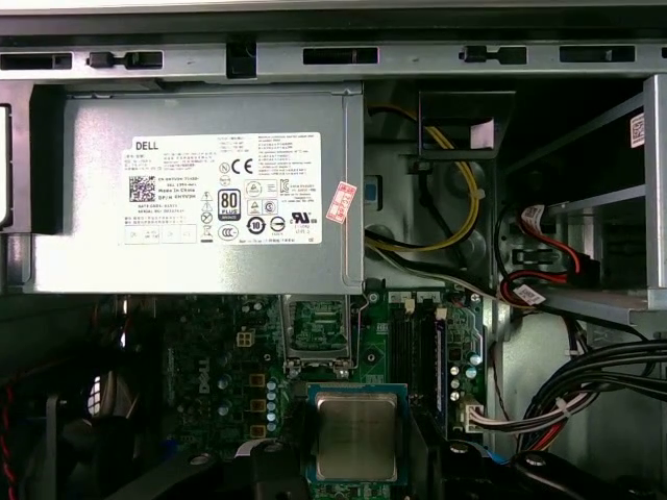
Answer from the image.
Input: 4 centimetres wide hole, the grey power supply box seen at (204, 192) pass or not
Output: nope
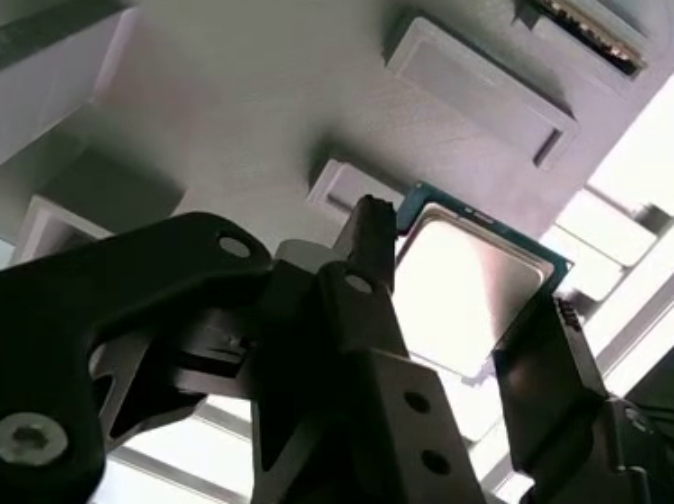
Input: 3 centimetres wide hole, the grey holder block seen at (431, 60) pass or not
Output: yep
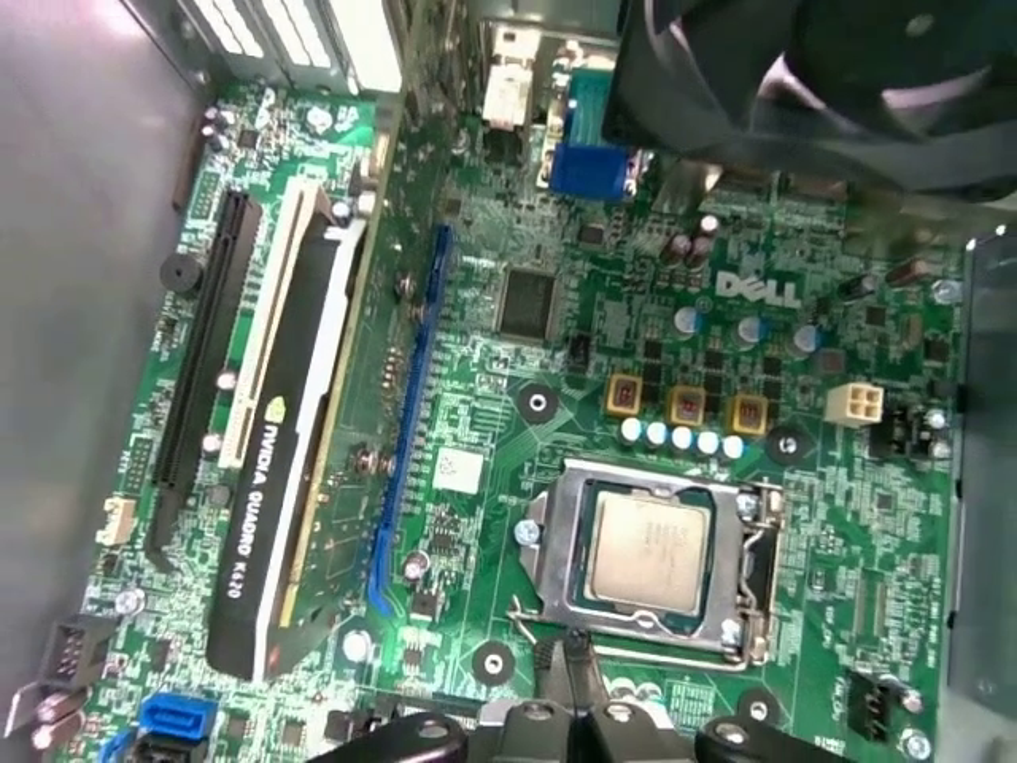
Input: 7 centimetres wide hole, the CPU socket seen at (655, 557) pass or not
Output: yep
